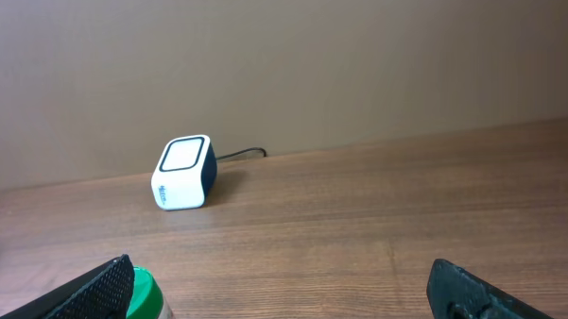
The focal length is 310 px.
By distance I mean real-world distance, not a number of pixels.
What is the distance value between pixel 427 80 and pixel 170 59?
479 mm

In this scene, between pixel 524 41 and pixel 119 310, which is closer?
pixel 119 310

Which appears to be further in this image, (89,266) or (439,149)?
(439,149)

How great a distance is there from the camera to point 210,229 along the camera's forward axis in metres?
0.450

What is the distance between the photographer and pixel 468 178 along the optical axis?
44.4 cm

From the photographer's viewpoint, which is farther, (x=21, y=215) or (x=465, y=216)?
(x=21, y=215)

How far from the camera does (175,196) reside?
505mm

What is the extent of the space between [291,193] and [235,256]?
0.499 feet

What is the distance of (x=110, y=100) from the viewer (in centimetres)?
62.7

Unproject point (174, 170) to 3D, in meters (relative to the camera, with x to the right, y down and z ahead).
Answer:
(-0.183, 0.018, 0.510)

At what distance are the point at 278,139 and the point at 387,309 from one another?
40.9 centimetres

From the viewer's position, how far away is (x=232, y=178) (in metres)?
0.589

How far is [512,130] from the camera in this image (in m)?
0.553

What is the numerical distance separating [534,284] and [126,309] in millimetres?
340

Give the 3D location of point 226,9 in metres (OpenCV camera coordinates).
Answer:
(-0.101, -0.261, 0.531)

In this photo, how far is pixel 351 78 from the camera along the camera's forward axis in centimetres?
56.6

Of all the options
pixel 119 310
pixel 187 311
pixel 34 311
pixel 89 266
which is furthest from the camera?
pixel 89 266

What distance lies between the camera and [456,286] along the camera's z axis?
8.0 cm

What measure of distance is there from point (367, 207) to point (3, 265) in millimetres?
558

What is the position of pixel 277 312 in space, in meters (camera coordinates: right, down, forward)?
(-0.007, 0.152, 0.301)

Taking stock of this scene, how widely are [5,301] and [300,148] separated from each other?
1.675ft

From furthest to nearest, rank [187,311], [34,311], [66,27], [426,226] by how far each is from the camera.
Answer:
[66,27]
[426,226]
[187,311]
[34,311]

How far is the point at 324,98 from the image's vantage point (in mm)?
587
